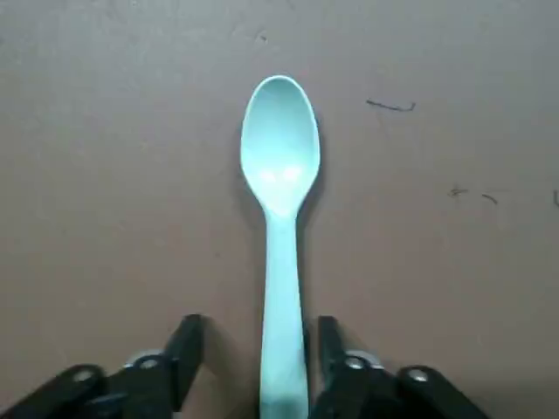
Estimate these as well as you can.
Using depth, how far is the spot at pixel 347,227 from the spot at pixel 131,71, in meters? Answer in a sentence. The distance is about 0.116 m.
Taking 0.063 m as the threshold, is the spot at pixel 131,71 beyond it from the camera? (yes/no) Yes
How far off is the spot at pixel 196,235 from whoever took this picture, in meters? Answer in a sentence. It's roughly 0.150 m from the lens.
